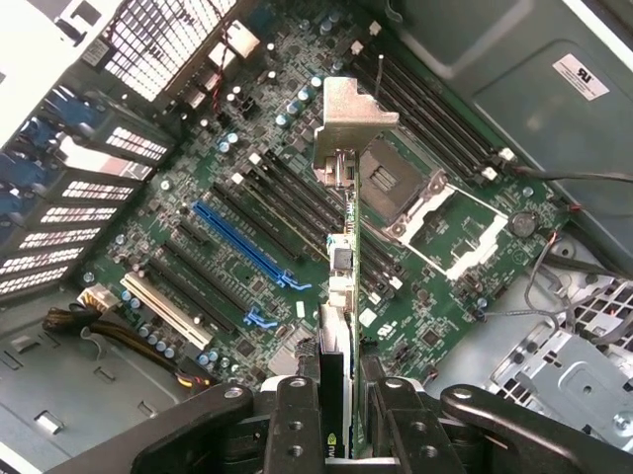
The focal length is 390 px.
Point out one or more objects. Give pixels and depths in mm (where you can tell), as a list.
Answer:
- gpu (341, 286)
- CPU socket (415, 193): 320 mm

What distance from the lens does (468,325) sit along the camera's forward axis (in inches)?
13.15

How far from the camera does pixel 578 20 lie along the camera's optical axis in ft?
0.607

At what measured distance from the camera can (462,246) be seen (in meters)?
0.328

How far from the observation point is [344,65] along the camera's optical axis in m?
0.310

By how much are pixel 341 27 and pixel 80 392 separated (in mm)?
323

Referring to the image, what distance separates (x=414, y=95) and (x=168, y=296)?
261 millimetres

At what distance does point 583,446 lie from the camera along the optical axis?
80mm

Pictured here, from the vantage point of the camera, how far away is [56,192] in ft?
0.708

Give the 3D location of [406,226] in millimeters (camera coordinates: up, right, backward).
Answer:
(13, 74, -319)

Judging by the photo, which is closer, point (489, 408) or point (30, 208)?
point (489, 408)

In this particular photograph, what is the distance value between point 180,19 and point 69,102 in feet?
0.286

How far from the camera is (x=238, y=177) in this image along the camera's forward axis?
298mm

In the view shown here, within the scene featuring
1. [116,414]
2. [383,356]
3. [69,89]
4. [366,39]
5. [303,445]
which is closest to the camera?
[303,445]

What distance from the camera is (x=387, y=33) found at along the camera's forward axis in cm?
31.1

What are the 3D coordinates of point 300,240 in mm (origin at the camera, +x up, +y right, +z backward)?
(1, -13, -322)

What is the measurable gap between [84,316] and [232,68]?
0.686ft

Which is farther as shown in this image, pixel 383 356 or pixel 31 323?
pixel 383 356
